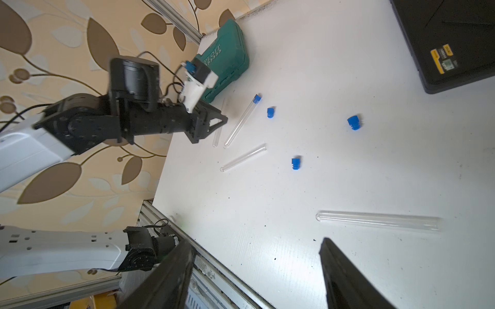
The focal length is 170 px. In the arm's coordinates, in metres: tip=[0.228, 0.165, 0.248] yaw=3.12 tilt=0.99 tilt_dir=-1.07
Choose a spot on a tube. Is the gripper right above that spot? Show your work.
Tube: pixel (262, 148)
Going straight down, the gripper lands at: (344, 229)
Offset right in the image ≈ -0.154 m
Offset up in the image ≈ 0.162 m
Image right, in the arm's axes = (cos(yaw), sin(yaw)) = (cos(3.12), sin(3.12)) = (-1.000, 0.022)
Image up, in the arm's axes = (-sin(yaw), cos(yaw)) = (-0.022, -1.000)
Move = offset right · image right + offset up · image up = -0.154 · (-1.000, 0.022) + 0.162 · (-0.022, -1.000) = (0.150, -0.165) m
Goal = tip + move = (0.228, 0.165) + (0.150, -0.165) = (0.378, 0.000) m
Distance to move = √(0.150² + (-0.165)²) = 0.223 m
Lined up (within 0.02 m)? 0.223 ≥ 0.02, so no
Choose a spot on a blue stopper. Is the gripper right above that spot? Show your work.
Blue stopper: pixel (353, 120)
Going straight down, the gripper lands at: (344, 229)
Offset right in the image ≈ 0.041 m
Offset up in the image ≈ 0.165 m
Image right, in the arm's axes = (cos(yaw), sin(yaw)) = (cos(3.12), sin(3.12)) = (-1.000, 0.022)
Image up, in the arm's axes = (-sin(yaw), cos(yaw)) = (-0.022, -1.000)
Move = offset right · image right + offset up · image up = 0.041 · (-1.000, 0.022) + 0.165 · (-0.022, -1.000) = (-0.045, -0.164) m
Goal = tip + move = (0.228, 0.165) + (-0.045, -0.164) = (0.183, 0.001) m
Distance to move = √((-0.045)² + (-0.164)²) = 0.170 m
Lined up (within 0.02 m)? 0.170 ≥ 0.02, so no
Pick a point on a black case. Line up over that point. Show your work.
Black case: pixel (447, 28)
Going straight down, the gripper lands at: (344, 229)
Offset right in the image ≈ 0.175 m
Offset up in the image ≈ 0.251 m
Image right, in the arm's axes = (cos(yaw), sin(yaw)) = (cos(3.12), sin(3.12)) = (-1.000, 0.022)
Image up, in the arm's axes = (-sin(yaw), cos(yaw)) = (-0.022, -1.000)
Move = offset right · image right + offset up · image up = 0.175 · (-1.000, 0.022) + 0.251 · (-0.022, -1.000) = (-0.181, -0.247) m
Goal = tip + move = (0.228, 0.165) + (-0.181, -0.247) = (0.047, -0.082) m
Distance to move = √((-0.181)² + (-0.247)²) = 0.306 m
Lined up already (within 0.02 m)? 0.306 ≥ 0.02, so no
